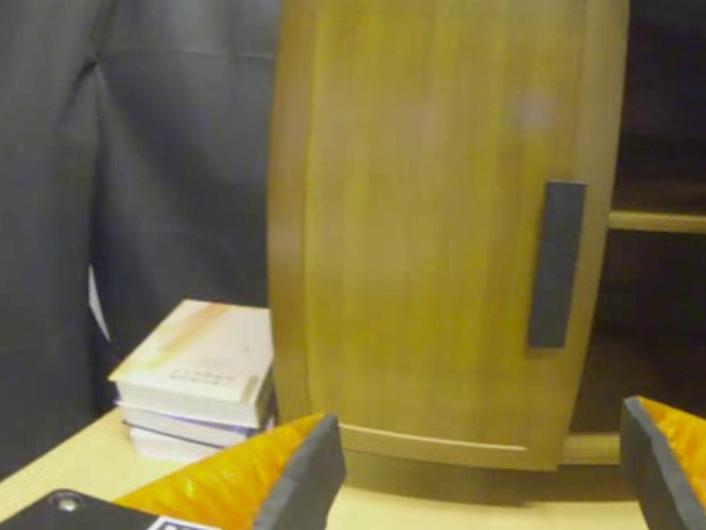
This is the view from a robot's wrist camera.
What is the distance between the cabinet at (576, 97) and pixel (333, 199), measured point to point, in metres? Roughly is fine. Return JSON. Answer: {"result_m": 0.22}
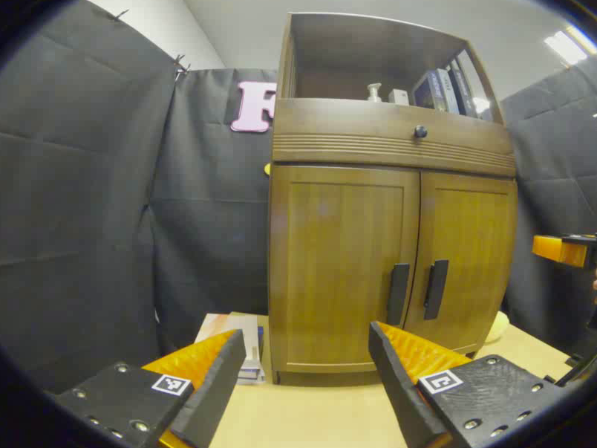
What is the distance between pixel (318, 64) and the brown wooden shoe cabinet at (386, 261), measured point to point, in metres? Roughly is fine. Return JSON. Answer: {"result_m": 0.84}
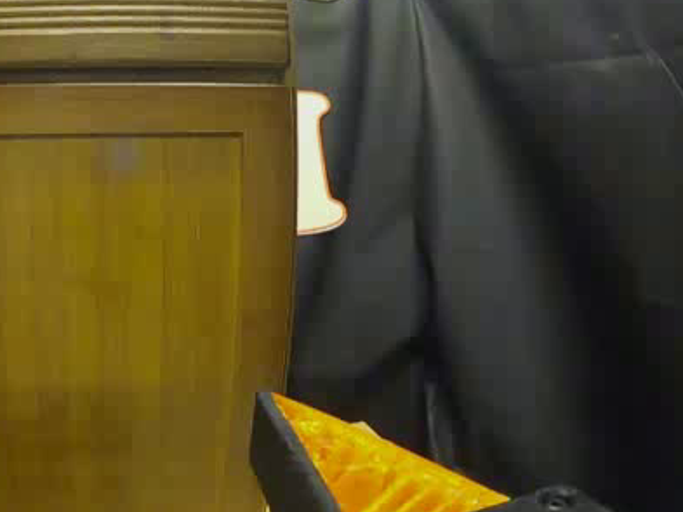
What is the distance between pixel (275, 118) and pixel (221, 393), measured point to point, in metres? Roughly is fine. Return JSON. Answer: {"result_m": 0.21}
